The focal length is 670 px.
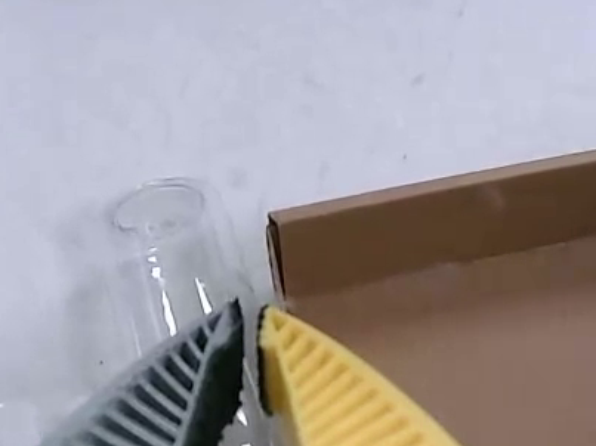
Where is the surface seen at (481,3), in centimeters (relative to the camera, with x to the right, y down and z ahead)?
(8.2, -9.9, 30.1)

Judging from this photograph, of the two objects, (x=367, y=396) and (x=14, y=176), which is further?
(x=14, y=176)

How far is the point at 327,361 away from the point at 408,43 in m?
0.202

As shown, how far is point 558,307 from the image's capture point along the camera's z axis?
0.715 ft

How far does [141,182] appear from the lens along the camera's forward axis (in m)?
0.250

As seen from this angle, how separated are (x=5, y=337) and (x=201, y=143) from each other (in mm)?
99

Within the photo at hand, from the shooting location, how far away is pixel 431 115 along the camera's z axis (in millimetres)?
266

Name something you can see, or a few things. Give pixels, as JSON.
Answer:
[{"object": "clear bottle", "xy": [158, 259]}]

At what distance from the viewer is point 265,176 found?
9.90 inches

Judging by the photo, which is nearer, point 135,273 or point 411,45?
point 135,273

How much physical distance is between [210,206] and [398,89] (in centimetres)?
9.3

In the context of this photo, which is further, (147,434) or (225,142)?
(225,142)

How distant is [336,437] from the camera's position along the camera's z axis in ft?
0.328

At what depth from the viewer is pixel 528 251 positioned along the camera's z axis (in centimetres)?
22.7

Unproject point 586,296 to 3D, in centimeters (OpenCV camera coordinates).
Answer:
(9.5, 2.4, 22.1)

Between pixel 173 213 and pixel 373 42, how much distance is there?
0.117 metres

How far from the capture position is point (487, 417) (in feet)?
0.658

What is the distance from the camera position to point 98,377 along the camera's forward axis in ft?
0.688
